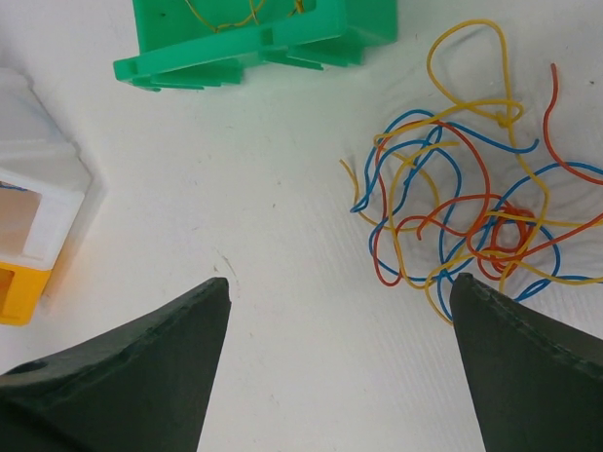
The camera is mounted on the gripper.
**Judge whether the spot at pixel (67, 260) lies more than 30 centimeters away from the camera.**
yes

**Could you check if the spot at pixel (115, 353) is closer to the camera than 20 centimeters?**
yes

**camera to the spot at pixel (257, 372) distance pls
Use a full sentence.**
The spot at pixel (257, 372) is at a depth of 34.8 centimeters.

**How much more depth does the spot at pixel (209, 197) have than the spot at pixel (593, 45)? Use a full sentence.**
The difference in camera distance, the spot at pixel (209, 197) minus the spot at pixel (593, 45), is 16.1 centimeters.

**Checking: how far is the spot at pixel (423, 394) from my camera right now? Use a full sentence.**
Measured from the camera, the spot at pixel (423, 394) is 26.1 centimeters away.

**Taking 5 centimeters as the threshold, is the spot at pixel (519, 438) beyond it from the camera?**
yes

